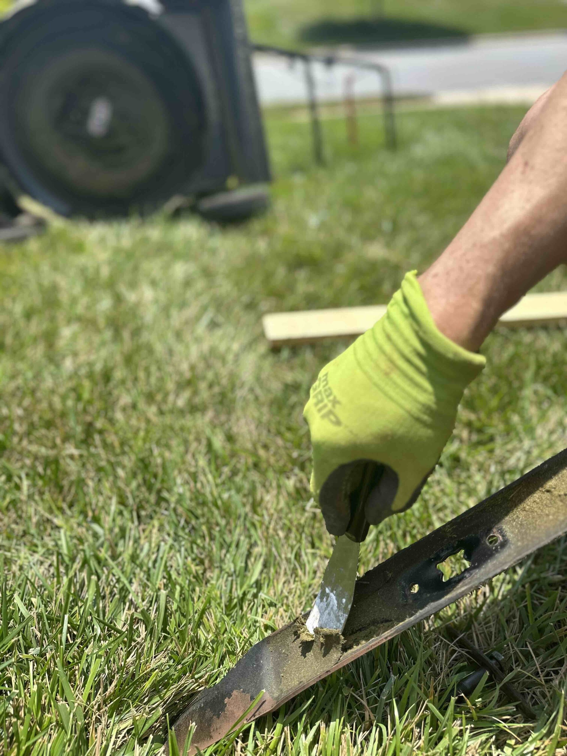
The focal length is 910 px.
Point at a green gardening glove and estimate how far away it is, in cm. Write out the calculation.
Position in the image: (385, 410)
Endpoints: (333, 533), (415, 274)
Apparent size = √((415 - 333)² + (533 - 274)²) = 272 px
Actual size ≈ 17.2 cm
Depth = focal length · actual size / apparent size = 910 · 17.2 / 272 = 57.5 cm
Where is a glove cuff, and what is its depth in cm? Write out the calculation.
Position in the image: (417, 357)
Endpoints: (389, 305), (452, 419)
Apparent size = √((452 - 389)² + (419 - 305)²) = 130 px
Actual size ≈ 8.1 cm
Depth = focal length · actual size / apparent size = 910 · 8.1 / 130 = 56.7 cm
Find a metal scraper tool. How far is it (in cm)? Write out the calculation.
Position in the image: (343, 562)
Endpoints: (325, 629), (373, 464)
Apparent size = √((373 - 325)² + (629 - 464)²) = 172 px
Actual size ≈ 12.5 cm
Depth = focal length · actual size / apparent size = 910 · 12.5 / 172 = 66.1 cm
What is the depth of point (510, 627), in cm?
70.7
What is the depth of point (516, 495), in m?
0.661
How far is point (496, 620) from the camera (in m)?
0.716
